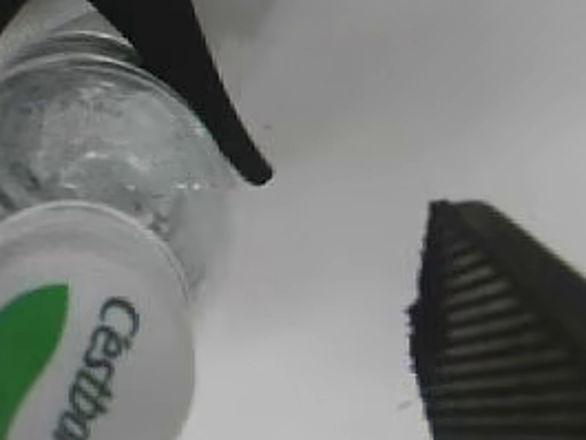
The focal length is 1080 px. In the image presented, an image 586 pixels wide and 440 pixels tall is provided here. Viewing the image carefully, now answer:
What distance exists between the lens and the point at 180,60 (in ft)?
0.748

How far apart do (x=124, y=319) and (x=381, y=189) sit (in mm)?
193

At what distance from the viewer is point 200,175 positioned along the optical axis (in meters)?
0.208

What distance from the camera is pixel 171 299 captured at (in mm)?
132

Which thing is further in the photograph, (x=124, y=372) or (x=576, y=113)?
(x=576, y=113)

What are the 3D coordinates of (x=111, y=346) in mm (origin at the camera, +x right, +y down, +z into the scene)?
(-21, 15, 128)

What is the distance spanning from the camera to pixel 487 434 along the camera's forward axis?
11.0 centimetres

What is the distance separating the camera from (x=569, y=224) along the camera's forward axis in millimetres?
324

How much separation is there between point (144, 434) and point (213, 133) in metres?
0.121

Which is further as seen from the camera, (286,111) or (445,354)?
(286,111)

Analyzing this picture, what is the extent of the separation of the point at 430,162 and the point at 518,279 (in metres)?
0.213

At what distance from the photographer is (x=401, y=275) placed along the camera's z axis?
320 millimetres

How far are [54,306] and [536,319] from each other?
5.6cm

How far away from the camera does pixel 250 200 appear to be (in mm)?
309

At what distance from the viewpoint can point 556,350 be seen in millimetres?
95

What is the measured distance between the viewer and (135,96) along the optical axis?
200 mm

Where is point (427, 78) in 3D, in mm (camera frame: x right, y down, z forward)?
(38, -40, 310)

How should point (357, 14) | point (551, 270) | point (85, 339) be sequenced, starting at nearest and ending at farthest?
point (551, 270), point (85, 339), point (357, 14)

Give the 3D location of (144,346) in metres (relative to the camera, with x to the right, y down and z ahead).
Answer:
(-0.017, 0.015, 0.129)

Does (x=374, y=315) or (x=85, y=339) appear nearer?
(x=85, y=339)

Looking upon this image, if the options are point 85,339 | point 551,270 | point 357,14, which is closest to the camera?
point 551,270

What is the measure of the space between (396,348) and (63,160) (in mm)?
162
